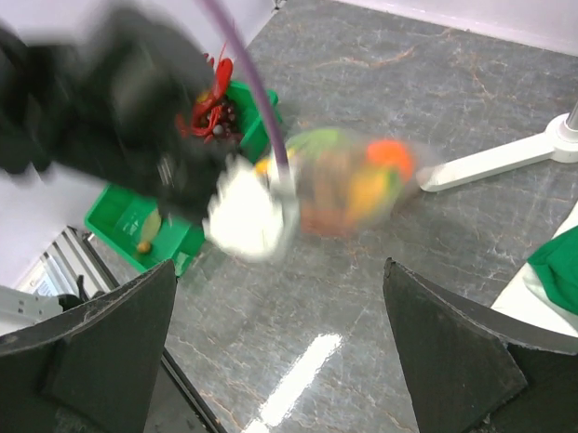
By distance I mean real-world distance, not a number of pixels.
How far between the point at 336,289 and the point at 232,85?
0.415m

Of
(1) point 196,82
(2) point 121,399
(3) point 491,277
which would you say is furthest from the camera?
(3) point 491,277

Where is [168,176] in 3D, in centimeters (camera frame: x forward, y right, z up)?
(26.8, -9.0, 3.0)

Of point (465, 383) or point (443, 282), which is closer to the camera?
point (465, 383)

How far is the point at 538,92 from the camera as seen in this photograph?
1.652 feet

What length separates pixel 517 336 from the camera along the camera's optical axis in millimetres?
73

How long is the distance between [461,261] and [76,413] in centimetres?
46.3

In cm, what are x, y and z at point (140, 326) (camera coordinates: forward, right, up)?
(11.0, -4.6, -3.4)

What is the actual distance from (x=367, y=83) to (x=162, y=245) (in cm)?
46.2

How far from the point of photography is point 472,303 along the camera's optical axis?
0.099 metres

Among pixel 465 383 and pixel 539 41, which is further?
pixel 539 41

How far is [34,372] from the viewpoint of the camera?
6.4 centimetres

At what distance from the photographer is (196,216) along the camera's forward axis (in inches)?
11.50

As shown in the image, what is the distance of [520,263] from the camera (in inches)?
16.99

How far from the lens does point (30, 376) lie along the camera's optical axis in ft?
0.205

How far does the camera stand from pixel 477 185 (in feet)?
1.600

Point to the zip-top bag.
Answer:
[334,215]

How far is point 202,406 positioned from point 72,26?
66.0 cm
